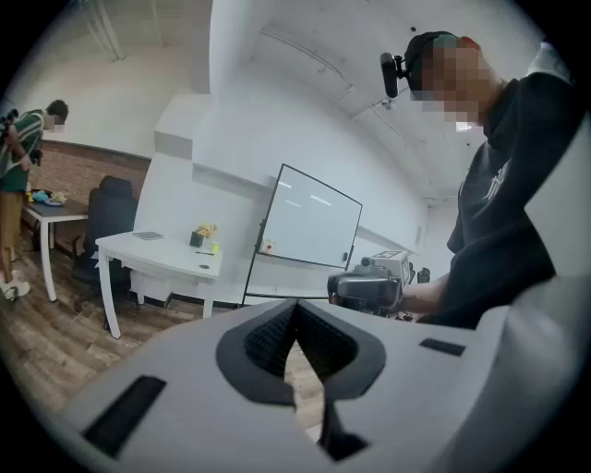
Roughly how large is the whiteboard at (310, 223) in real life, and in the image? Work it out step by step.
Actual size ≈ 86.0 cm
Opposite edges: (301, 260), (322, 183)
Size in the image = √((322 − 301)² + (260 − 183)²) = 80 px
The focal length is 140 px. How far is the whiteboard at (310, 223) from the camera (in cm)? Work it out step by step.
Distance from the camera = focal length × actual size / size in the image = 140 × 86.0 / 80 = 150.5 cm
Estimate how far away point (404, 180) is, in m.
2.476
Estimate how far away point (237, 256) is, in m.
1.451
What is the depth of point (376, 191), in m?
2.065
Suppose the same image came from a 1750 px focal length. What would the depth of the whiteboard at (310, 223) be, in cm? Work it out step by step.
Distance from the camera = focal length × actual size / size in the image = 1750 × 86.0 / 80 = 1881.2 cm
